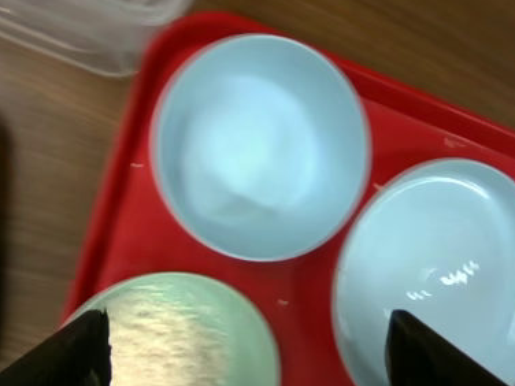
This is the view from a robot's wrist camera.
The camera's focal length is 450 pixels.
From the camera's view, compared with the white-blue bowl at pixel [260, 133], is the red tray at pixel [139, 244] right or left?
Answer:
Left
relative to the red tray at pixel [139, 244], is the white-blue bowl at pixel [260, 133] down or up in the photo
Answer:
Up
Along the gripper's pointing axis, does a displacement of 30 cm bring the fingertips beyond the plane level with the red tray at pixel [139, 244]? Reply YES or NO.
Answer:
YES
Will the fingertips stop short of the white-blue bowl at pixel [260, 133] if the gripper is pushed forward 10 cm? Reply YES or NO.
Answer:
YES
